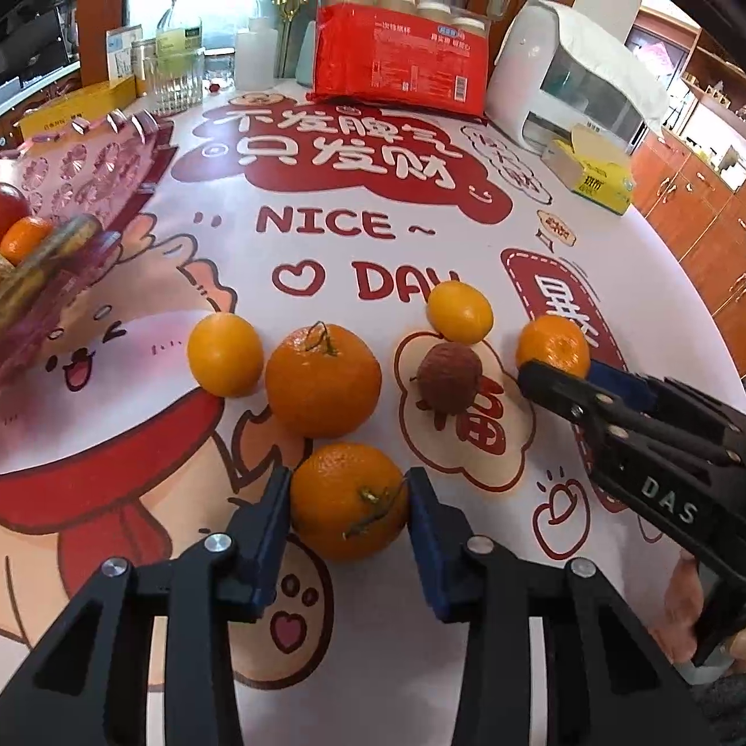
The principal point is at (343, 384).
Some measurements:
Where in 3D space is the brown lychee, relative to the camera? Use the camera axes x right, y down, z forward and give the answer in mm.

(44, -8, 145)

